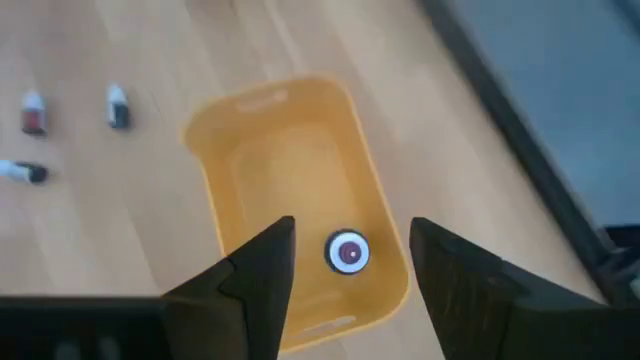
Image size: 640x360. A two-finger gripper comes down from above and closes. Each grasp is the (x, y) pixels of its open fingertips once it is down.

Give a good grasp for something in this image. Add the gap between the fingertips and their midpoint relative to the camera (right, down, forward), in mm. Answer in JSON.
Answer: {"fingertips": [[19, 119], [62, 113]], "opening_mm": 47, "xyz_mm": [-300, -67, 347]}

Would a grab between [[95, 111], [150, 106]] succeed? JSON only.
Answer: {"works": true}

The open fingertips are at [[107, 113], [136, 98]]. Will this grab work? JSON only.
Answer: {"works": true}

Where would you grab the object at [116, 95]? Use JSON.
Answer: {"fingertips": [[107, 111], [139, 108]]}

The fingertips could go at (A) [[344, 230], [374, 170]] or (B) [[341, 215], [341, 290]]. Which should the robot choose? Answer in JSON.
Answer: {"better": "B", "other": "finger_hits_object"}

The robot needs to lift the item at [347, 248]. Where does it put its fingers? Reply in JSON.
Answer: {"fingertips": [[333, 285], [359, 219]]}

